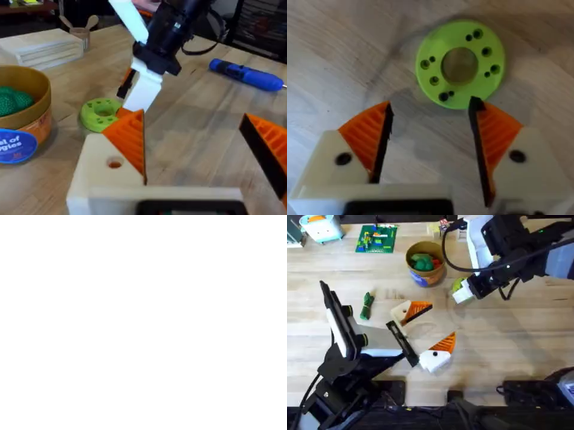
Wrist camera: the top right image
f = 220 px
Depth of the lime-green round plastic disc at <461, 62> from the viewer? Around 23.5 cm.
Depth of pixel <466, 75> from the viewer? Around 23.6 cm.
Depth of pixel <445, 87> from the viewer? Around 23.1 cm.
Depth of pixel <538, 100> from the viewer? Around 24.8 cm.
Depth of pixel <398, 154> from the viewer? Around 27.3 cm.
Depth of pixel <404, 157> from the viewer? Around 27.4 cm.
